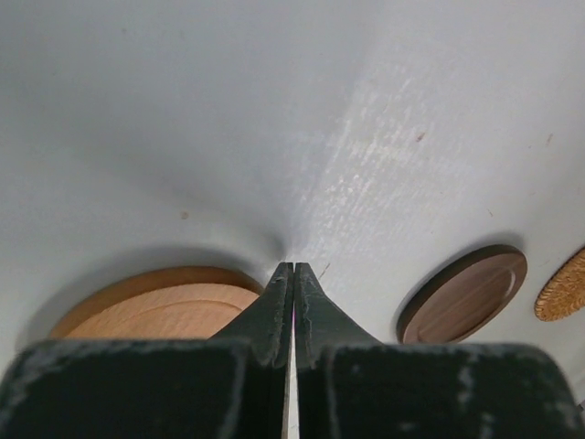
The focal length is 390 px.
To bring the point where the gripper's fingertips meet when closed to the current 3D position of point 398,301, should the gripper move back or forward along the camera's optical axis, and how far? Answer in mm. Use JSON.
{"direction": "forward", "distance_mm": 62}

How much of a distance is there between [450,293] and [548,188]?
74 millimetres

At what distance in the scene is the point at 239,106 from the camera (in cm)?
10.7

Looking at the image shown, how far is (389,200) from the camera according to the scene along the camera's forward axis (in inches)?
6.16

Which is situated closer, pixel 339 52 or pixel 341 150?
pixel 339 52

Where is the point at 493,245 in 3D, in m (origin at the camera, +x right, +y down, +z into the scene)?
(0.110, 0.014, 0.213)

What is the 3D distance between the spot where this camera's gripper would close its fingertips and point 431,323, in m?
0.12

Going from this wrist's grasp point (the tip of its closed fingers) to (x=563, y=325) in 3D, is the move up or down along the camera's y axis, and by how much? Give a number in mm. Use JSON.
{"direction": "down", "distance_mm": 82}

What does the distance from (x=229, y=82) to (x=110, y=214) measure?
50mm

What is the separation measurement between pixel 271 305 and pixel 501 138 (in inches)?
4.82

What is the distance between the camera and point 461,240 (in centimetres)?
19.7

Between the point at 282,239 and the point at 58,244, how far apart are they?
0.235 ft

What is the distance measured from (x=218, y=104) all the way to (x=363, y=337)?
2.71 inches

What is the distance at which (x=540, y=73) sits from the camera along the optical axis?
145mm

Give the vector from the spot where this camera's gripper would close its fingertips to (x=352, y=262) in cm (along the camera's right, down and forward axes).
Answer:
(2.5, -0.1, 2.3)

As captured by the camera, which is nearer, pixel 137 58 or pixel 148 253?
pixel 137 58

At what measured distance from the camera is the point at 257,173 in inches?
4.85

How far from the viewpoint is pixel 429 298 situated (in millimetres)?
209

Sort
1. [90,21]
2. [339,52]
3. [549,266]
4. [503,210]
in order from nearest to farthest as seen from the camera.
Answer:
[90,21] < [339,52] < [503,210] < [549,266]

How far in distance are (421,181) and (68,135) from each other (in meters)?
0.12

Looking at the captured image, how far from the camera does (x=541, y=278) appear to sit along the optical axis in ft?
0.90

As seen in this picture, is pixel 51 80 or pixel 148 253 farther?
pixel 148 253

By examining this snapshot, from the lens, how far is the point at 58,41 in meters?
0.08

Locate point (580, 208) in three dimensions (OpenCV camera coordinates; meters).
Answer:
(0.172, -0.006, 0.229)

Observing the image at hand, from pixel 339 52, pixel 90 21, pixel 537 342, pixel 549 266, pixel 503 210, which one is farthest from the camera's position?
pixel 537 342

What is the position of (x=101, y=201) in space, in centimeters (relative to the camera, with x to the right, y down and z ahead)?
(-5.3, -0.5, 10.9)

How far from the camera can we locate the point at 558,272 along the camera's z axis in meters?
0.28
